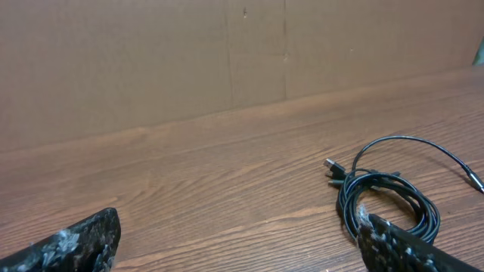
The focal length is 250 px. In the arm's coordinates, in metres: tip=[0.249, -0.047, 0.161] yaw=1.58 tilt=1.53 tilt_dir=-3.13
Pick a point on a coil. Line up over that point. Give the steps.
Coil: pixel (344, 203)
Spot straight below the gripper: below the picture
Error right in the picture ≈ 0.116 m
Error up in the picture ≈ 0.161 m
Picture right, in the arm's axes = (cos(yaw), sin(yaw)) = (cos(1.58), sin(1.58)) = (-0.009, 1.000)
Picture up, in the arm's axes = (-sin(yaw), cos(yaw)) = (-1.000, -0.009)
Move = error right × picture right + error up × picture up = 0.116 × (-0.009, 1.000) + 0.161 × (-1.000, -0.009) = (-0.162, 0.115) m
Goal = tip + move = (0.249, -0.047) + (-0.162, 0.115) = (0.087, 0.068) m
Distance to move = √((-0.162)² + 0.115²) = 0.199 m
Lined up already (within 0.02 m)? 0.199 ≥ 0.02, so no
